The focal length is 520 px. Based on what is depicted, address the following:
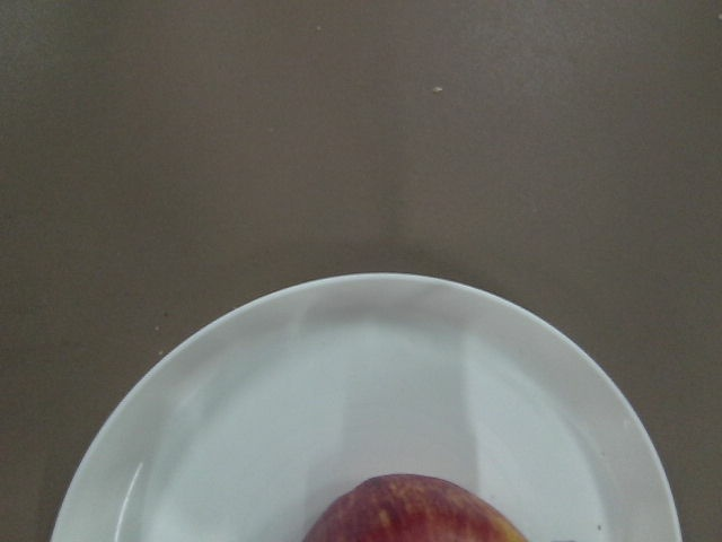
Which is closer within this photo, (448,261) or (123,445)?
(123,445)

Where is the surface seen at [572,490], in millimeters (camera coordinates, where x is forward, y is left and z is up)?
(172, -69, -71)

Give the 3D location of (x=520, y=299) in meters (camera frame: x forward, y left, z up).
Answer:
(0.181, -0.055, -0.009)

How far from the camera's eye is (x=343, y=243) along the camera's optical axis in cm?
17.6

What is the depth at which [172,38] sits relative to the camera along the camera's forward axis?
174 millimetres

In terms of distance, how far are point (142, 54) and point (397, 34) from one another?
8.6cm

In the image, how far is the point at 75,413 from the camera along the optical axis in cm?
16.2

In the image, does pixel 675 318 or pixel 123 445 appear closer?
pixel 123 445

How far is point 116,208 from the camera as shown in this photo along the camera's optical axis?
6.63 inches

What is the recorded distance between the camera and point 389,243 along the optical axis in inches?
6.99

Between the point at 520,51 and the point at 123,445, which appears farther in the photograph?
the point at 520,51

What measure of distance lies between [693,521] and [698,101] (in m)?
0.152

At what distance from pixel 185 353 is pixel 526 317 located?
0.103 metres

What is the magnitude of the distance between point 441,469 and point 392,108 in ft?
0.400

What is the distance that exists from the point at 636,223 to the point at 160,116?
16.9 cm

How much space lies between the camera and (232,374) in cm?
16.1

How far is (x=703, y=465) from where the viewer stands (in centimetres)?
18.4

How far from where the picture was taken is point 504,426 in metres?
0.172

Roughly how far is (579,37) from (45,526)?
242 millimetres

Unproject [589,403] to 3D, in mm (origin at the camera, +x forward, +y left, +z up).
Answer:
(168, -73, -41)

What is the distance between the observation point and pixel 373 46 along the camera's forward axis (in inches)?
7.18
